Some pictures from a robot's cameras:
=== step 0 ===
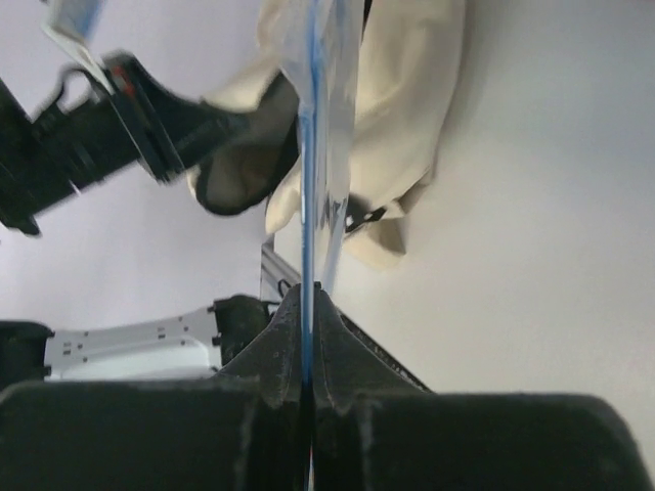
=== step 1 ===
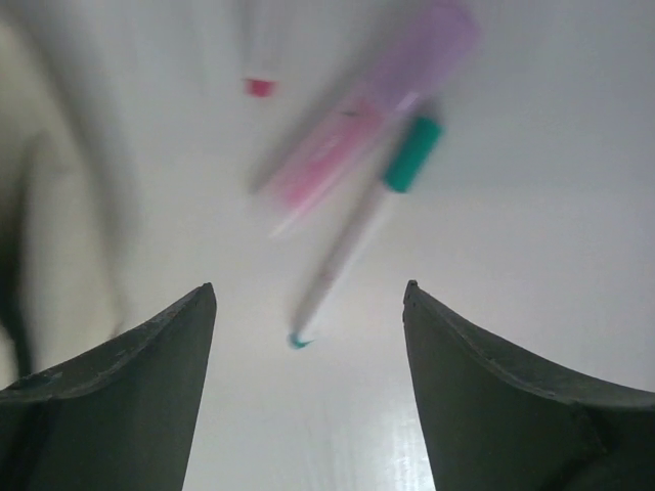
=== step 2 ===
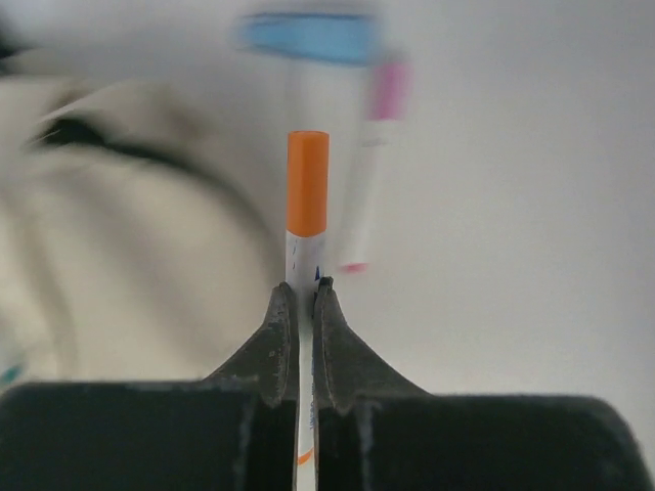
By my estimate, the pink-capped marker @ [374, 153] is 25.9 cm from the camera.
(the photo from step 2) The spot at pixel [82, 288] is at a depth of 26.1 cm.
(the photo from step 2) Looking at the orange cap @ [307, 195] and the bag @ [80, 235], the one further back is the bag.
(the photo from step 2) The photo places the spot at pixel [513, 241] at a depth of 24.5 cm.
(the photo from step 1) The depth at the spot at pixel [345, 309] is 22.6 cm.
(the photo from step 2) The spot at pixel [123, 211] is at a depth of 25.1 cm.
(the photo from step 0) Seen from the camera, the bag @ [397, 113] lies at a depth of 33.6 cm.
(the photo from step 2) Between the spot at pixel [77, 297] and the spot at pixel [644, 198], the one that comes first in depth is the spot at pixel [644, 198].
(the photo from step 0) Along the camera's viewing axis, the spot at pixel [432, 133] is 33.1 cm out.
